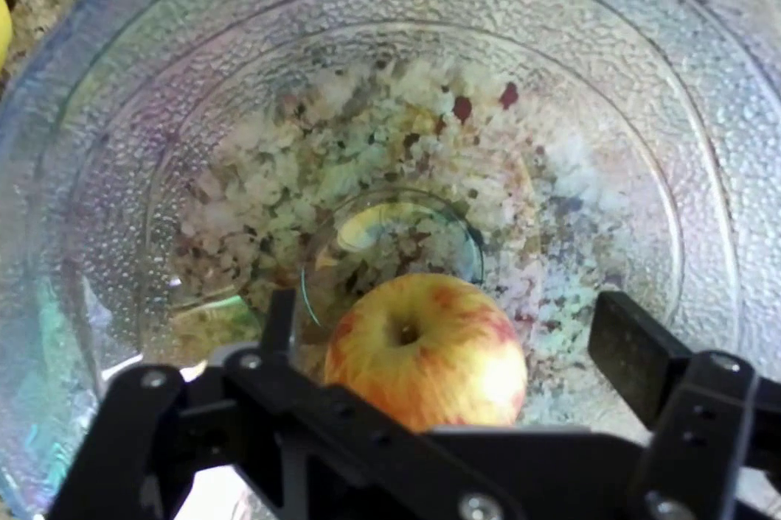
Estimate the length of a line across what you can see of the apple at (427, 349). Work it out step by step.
Actual size ≈ 7.8 cm
Opposite edges: (352, 307), (522, 402)
Apparent size = √((522 - 352)² + (402 - 307)²) = 195 px
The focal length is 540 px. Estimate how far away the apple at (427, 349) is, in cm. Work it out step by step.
Distance from the camera = focal length × actual size / apparent size = 540 × 7.8 / 195 = 21.6 cm
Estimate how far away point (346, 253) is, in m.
0.265
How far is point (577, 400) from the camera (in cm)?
30.1
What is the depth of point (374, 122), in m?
0.243
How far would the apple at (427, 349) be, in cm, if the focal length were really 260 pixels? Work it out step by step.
Distance from the camera = focal length × actual size / apparent size = 260 × 7.8 / 195 = 10.4 cm
